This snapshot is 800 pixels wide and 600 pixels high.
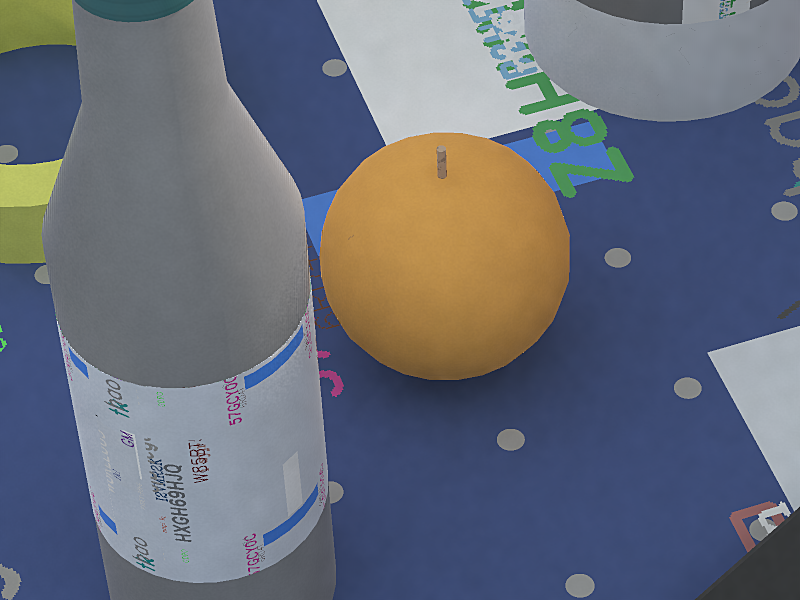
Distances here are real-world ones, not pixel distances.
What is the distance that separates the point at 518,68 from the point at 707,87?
0.203 ft

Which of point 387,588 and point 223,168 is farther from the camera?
point 387,588

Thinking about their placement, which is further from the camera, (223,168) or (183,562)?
(183,562)

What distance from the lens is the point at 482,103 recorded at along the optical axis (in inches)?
34.18

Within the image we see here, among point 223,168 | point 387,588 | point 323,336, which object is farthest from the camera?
point 323,336

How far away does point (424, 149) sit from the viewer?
0.769 m

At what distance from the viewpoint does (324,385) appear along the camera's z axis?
79.6 centimetres

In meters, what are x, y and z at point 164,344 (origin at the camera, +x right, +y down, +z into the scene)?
(-0.053, 0.010, 0.636)

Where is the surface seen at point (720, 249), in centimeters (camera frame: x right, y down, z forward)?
(9.3, -1.5, 82.5)

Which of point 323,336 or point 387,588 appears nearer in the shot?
point 387,588

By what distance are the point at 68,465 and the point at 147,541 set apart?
0.091 meters

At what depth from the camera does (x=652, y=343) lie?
2.632ft

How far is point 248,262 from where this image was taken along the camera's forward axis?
0.631 metres

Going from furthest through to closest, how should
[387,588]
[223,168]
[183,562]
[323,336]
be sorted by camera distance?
[323,336], [387,588], [183,562], [223,168]

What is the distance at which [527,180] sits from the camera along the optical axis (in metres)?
0.768

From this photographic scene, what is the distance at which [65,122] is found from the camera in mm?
869

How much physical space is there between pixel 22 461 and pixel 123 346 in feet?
0.500

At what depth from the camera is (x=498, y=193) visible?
2.489 ft

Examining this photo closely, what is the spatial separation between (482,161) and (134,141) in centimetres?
17.6

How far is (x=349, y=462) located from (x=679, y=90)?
0.530 feet

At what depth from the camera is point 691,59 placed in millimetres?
841

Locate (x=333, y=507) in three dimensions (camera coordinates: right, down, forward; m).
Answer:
(-0.018, 0.056, 0.768)

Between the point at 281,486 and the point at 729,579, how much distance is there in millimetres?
125
